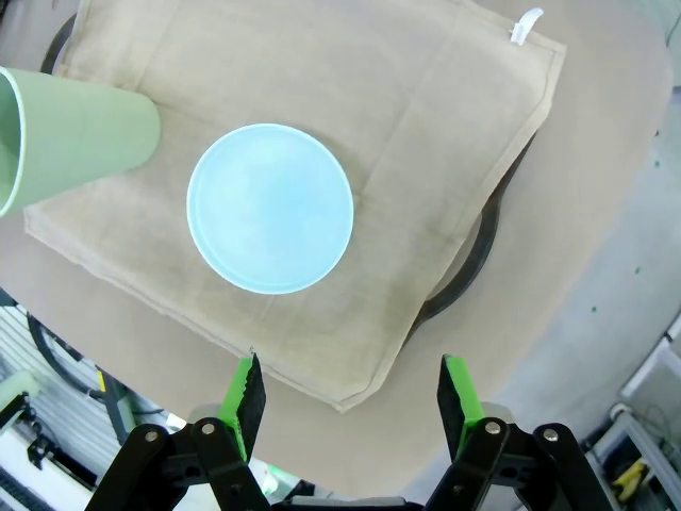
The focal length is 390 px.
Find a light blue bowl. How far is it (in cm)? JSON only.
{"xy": [270, 196], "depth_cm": 25.2}
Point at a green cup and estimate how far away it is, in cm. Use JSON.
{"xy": [71, 133], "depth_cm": 16.8}
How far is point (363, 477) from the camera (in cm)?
38.8
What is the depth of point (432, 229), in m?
0.288
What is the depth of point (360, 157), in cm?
27.5
